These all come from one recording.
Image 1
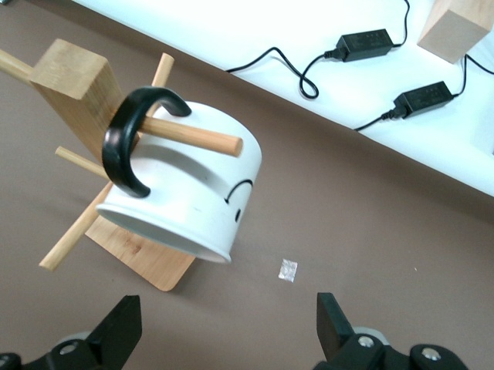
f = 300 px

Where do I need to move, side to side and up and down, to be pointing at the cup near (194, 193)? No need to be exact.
Left by 1 inch, up by 2 inches
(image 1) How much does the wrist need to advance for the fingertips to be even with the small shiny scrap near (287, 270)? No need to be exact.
Roughly 11 inches
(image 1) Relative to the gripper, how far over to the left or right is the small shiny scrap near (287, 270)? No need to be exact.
Right by 3 inches
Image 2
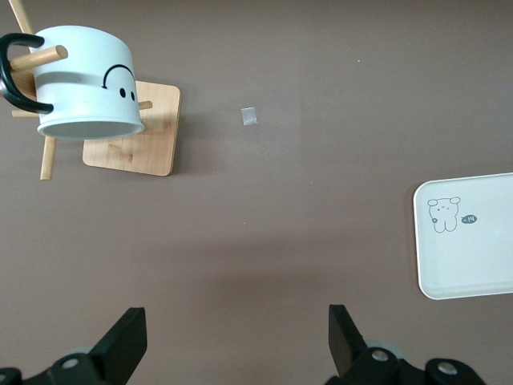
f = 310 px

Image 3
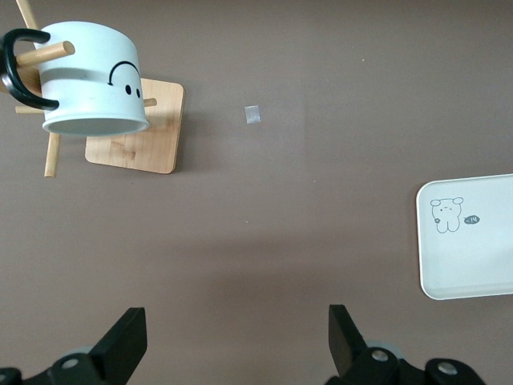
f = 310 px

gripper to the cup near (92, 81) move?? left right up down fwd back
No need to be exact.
Left by 5 inches, up by 6 inches, forward by 5 inches
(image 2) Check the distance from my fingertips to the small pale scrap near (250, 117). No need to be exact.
Roughly 17 inches
